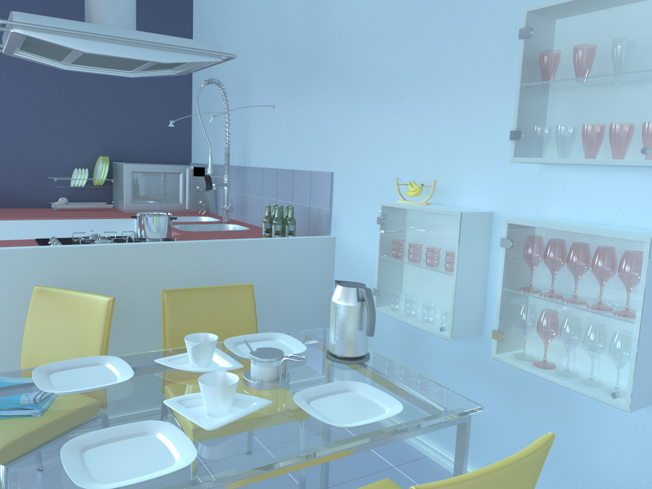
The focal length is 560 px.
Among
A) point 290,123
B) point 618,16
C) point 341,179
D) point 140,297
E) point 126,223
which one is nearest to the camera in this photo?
point 618,16

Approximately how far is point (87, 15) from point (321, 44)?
3.64ft

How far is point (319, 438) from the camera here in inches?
46.8

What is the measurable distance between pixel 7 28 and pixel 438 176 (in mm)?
1700

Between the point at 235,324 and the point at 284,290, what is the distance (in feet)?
2.16

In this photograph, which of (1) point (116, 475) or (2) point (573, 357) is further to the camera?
(2) point (573, 357)

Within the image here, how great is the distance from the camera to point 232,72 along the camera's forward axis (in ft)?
12.7

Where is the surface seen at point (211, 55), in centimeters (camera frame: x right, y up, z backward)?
(-49, 80, -240)

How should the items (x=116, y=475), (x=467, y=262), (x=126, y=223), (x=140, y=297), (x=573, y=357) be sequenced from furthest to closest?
(x=126, y=223) > (x=140, y=297) > (x=467, y=262) > (x=573, y=357) > (x=116, y=475)

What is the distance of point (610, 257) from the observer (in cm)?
146

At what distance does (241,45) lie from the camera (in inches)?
146

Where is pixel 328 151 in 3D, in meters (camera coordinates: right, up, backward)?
(0.01, 0.47, -2.87)

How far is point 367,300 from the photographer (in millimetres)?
1606

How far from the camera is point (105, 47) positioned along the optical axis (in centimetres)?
217

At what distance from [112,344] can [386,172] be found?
1.37 meters

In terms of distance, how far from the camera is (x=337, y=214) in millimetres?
2822

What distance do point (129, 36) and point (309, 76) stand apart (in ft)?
3.43

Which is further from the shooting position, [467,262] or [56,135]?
[56,135]

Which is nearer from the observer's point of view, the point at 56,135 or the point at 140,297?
the point at 140,297

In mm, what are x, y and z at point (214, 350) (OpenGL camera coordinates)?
(-306, -291, -1547)

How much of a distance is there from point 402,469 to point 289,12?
2.43m

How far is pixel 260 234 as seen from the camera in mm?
3183

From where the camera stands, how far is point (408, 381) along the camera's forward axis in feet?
5.00
